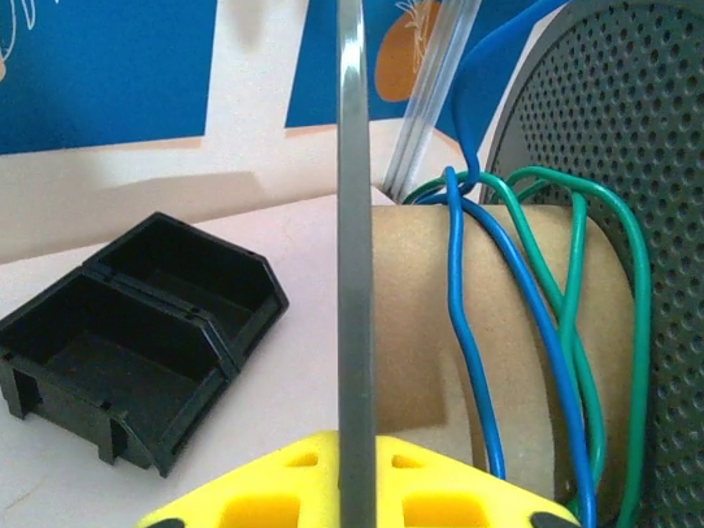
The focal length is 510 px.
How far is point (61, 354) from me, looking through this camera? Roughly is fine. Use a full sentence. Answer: Point (61, 354) appears at a camera distance of 19 inches.
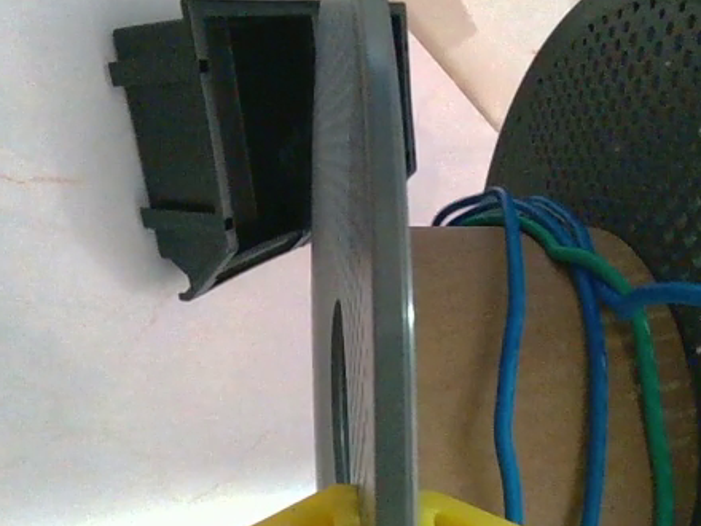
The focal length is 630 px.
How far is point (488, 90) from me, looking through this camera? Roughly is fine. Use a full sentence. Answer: Point (488, 90) appears at a camera distance of 32 inches.
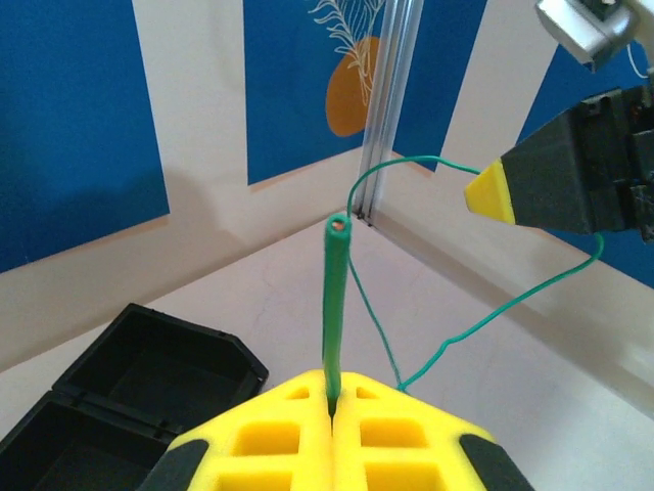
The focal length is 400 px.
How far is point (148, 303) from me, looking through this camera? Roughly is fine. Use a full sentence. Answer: Point (148, 303) appears at a camera distance of 23 inches.
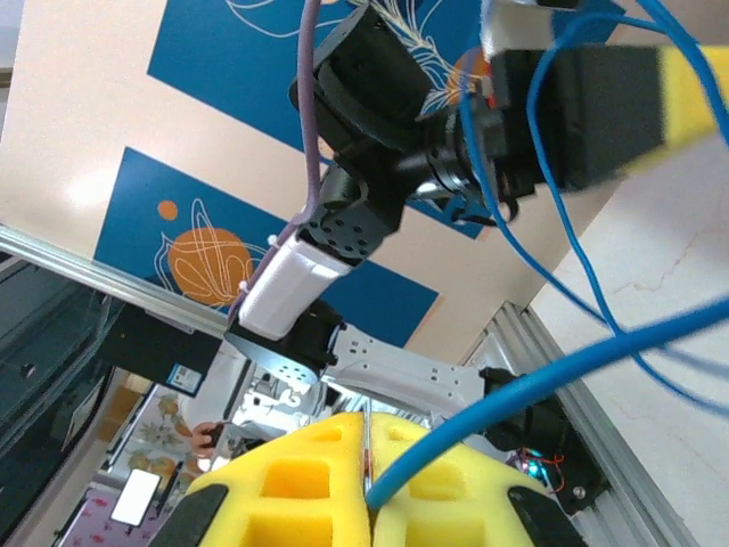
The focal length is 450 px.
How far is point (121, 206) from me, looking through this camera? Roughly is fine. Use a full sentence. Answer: Point (121, 206) appears at a camera distance of 31 inches.
